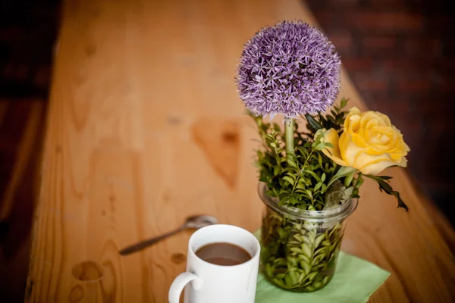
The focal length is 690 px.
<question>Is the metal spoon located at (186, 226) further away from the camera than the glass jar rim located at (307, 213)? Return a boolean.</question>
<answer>true</answer>
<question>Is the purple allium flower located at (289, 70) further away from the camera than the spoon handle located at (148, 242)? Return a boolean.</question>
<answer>false</answer>
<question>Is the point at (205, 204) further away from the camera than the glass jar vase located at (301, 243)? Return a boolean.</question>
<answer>true</answer>
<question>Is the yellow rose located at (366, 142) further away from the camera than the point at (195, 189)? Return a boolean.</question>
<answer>false</answer>
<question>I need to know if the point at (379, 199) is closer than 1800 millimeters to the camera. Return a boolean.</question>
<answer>true</answer>
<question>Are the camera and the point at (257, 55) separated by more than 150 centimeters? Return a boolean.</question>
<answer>false</answer>
